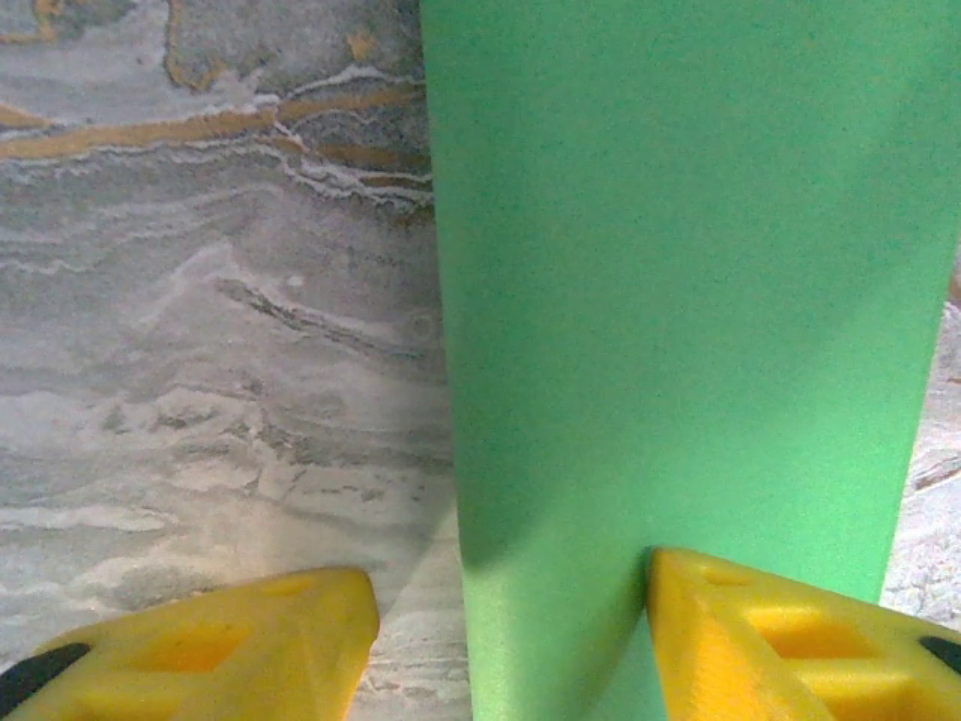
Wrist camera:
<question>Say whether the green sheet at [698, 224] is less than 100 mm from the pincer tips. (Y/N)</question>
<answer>Y</answer>
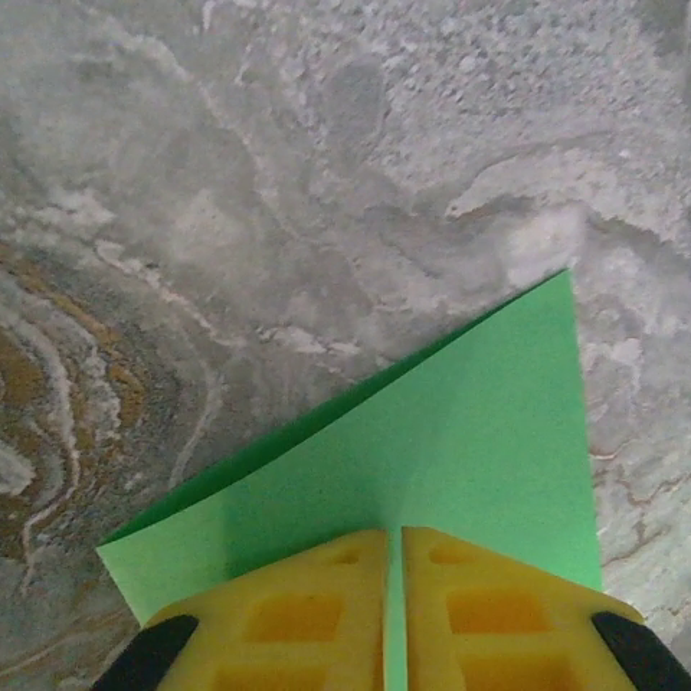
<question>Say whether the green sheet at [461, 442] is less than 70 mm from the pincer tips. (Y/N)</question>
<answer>Y</answer>
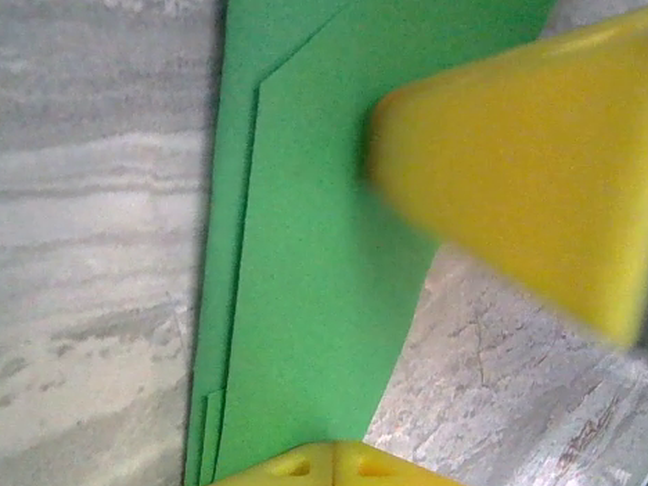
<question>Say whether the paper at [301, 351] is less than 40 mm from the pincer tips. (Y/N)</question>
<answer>Y</answer>
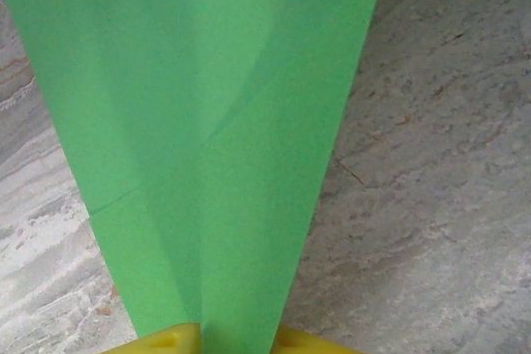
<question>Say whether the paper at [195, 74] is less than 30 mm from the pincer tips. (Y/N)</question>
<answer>N</answer>
